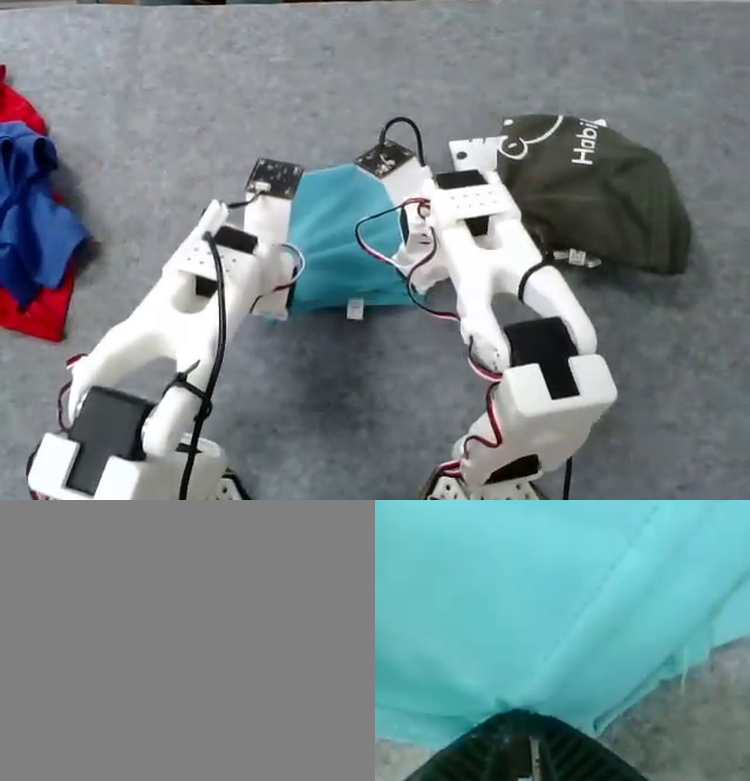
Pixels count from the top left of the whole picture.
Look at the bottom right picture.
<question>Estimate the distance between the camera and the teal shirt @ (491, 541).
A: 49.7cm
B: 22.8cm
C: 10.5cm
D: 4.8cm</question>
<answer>C</answer>
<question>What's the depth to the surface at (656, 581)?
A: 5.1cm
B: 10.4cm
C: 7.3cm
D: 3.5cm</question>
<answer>B</answer>
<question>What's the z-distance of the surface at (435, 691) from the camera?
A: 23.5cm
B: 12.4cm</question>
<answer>B</answer>
